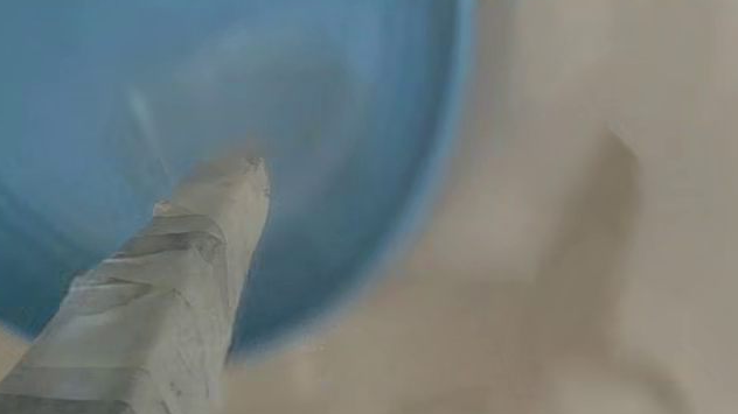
Looking at this photo, would you say the spot at [658, 8] is nearer to the camera than the spot at [180, 149]?
=> yep
Who is nearer to the camera, the spot at [317, 393] or the spot at [394, 32]?
=> the spot at [394, 32]
How far away from the viewer does the spot at [89, 219] sit?
=> roughly 23.4 centimeters
Please give distance of the spot at [89, 219] from the spot at [318, 197].
=> roughly 7.5 centimeters
Tell me the distance between the camera and the spot at [197, 88].
=> roughly 21.0 centimeters
What distance is the spot at [318, 197] from the camera at?
=> roughly 20.3 centimeters
Distance of the spot at [394, 32] relative to the spot at [317, 393]?
=> roughly 10.3 centimeters
